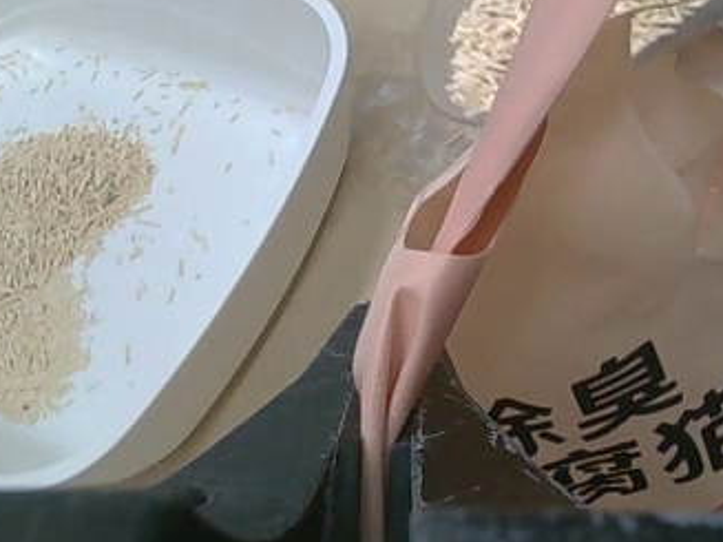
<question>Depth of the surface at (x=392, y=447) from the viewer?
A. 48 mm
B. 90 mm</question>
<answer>B</answer>
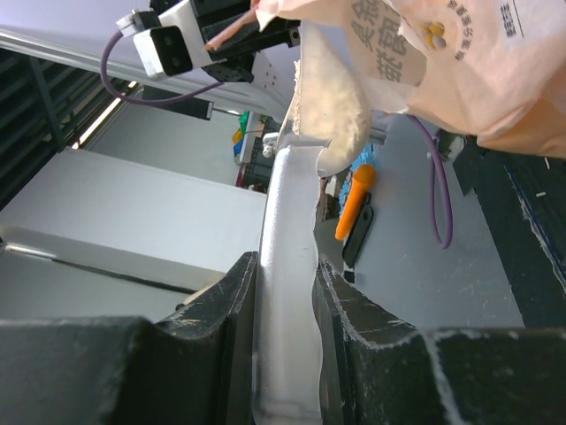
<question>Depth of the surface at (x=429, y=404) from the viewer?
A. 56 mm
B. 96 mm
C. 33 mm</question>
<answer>C</answer>
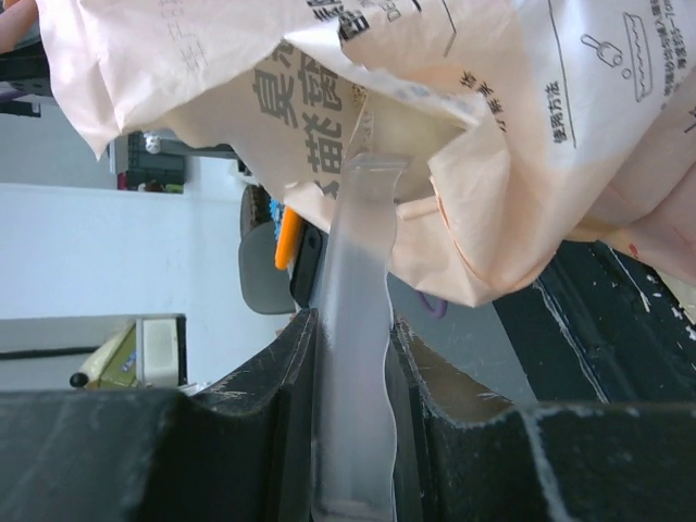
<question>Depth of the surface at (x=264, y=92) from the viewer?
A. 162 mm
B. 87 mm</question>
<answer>A</answer>
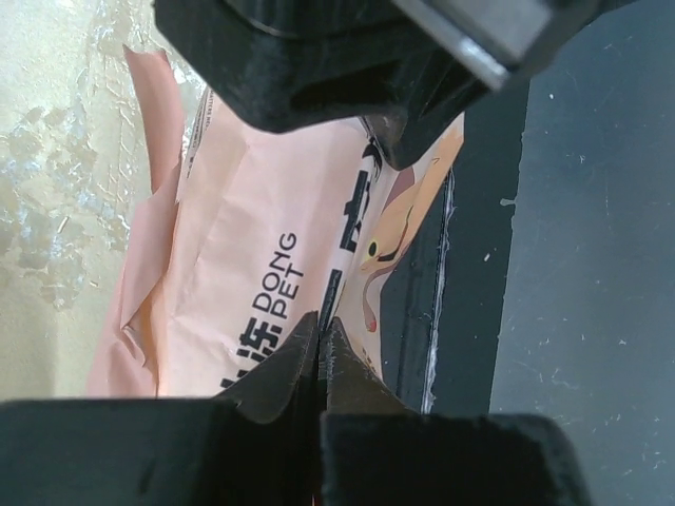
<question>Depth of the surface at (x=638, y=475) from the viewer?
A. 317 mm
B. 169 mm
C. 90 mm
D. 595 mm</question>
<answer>A</answer>
